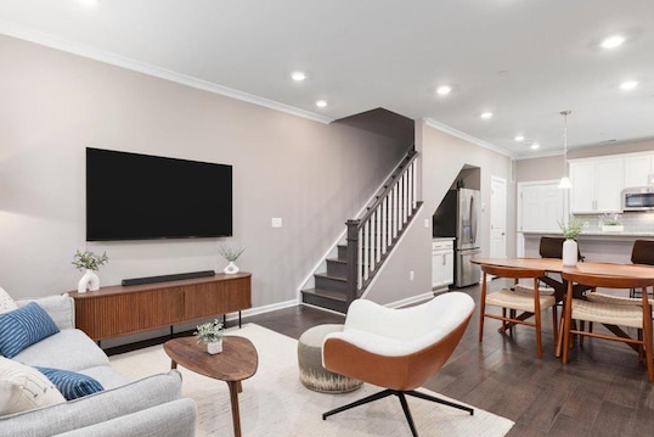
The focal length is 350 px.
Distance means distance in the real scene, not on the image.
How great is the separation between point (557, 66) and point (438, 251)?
10.6 ft

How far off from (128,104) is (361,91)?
258 cm

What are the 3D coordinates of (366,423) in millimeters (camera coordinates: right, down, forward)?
(242, 1267, 2168)

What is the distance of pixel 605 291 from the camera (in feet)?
17.1

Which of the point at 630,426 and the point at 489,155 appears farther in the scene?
the point at 489,155

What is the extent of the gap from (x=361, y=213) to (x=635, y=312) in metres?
3.85

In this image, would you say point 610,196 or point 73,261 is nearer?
point 73,261

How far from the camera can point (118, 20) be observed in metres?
2.74

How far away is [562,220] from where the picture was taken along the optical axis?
7517 millimetres

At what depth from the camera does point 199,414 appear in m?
2.23

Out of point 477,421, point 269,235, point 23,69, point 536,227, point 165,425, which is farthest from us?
point 536,227

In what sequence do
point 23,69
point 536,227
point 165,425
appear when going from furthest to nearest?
1. point 536,227
2. point 23,69
3. point 165,425

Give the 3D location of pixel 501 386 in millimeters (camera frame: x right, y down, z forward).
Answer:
(1323, 1279, 2703)

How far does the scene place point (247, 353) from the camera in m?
2.22

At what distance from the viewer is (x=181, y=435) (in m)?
1.06

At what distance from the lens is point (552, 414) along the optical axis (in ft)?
7.63

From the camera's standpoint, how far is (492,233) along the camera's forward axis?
296 inches

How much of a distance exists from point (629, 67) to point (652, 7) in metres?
1.21

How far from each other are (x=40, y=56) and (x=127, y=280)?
2127 millimetres

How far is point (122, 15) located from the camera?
105 inches

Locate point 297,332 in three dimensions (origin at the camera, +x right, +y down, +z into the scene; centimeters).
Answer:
(-34, 127, 387)

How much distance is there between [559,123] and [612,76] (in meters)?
1.90
